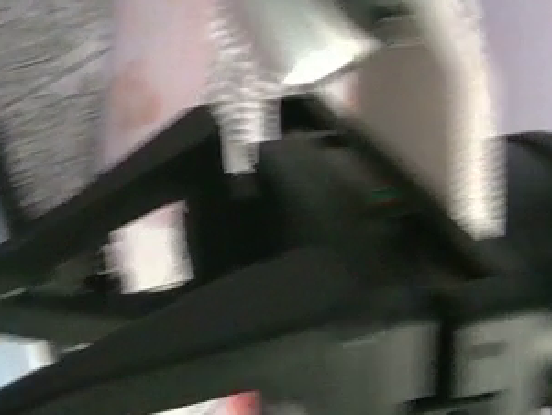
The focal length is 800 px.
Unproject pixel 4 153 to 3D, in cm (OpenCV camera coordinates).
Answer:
(-7.3, -1.4, 20.6)

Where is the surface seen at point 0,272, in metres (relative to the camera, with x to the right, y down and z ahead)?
(-0.065, 0.016, 0.182)

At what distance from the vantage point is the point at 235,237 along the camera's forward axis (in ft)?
0.656

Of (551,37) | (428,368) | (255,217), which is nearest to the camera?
(428,368)

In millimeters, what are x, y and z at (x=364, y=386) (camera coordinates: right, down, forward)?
(13, 28, 129)

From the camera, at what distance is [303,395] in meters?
0.131

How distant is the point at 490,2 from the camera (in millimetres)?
670

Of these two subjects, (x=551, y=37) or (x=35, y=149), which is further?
(x=551, y=37)

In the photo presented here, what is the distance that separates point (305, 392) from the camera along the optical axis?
5.12 inches

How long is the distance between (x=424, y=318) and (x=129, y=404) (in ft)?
0.165

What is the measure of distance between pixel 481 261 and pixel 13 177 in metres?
0.129

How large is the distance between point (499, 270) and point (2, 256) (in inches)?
4.35

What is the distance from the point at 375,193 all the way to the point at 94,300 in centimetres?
8.1

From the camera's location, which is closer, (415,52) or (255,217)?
(415,52)

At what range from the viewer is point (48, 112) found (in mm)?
222

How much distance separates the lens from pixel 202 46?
289 millimetres

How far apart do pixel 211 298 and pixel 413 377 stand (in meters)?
0.035

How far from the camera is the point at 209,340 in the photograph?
5.04 inches

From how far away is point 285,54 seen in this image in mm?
138

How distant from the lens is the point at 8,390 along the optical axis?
0.454 ft

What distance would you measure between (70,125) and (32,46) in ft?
0.087

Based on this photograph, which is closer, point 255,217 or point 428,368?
point 428,368

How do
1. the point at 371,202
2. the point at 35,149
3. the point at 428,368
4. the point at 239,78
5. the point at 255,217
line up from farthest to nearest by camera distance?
the point at 239,78
the point at 35,149
the point at 255,217
the point at 371,202
the point at 428,368
